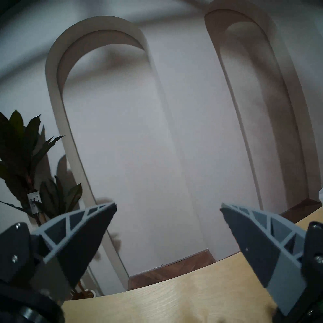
Please compute the straight-line distance between the surface at [245, 90] and the surface at [172, 42].
Straight line: 2.7 ft.

Is the surface at [209, 22] at a shallower depth than the surface at [172, 42]?
no

i need the depth for the surface at [169, 302]
It's roughly 1.0 ft from the lens.

Depth reading at the surface at [150, 119]?
Its depth is about 4.3 ft.

The surface at [150, 119] from the surface at [209, 22], distance?
It's about 3.8 ft.

How far away does the surface at [286, 191] sit from the point where this was shot?
Its depth is about 4.9 ft.

distance from camera to the surface at [266, 27]?
About 4.2 ft from the camera.

